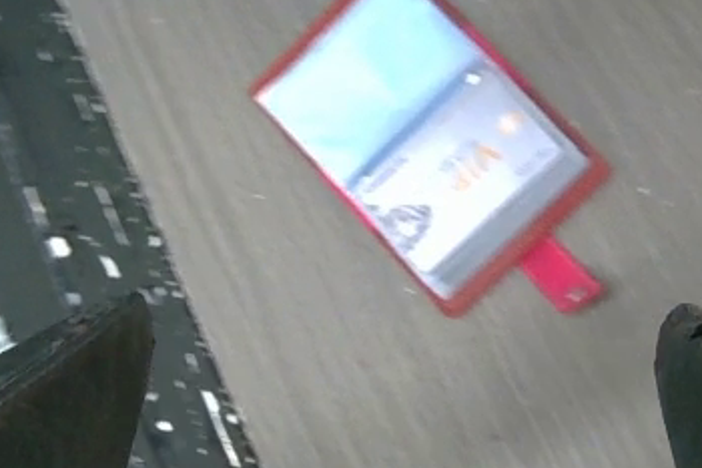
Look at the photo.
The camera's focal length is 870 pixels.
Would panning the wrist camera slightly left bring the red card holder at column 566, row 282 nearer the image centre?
No.
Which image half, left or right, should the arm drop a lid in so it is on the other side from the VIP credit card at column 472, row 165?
Left.
